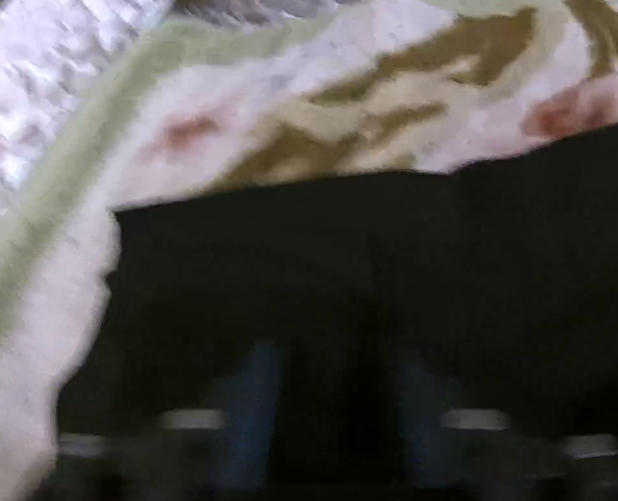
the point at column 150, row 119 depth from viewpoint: 25.5 centimetres
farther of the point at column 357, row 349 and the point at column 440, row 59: the point at column 440, row 59
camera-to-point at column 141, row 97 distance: 25.8 centimetres
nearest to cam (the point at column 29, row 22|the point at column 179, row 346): the point at column 179, row 346
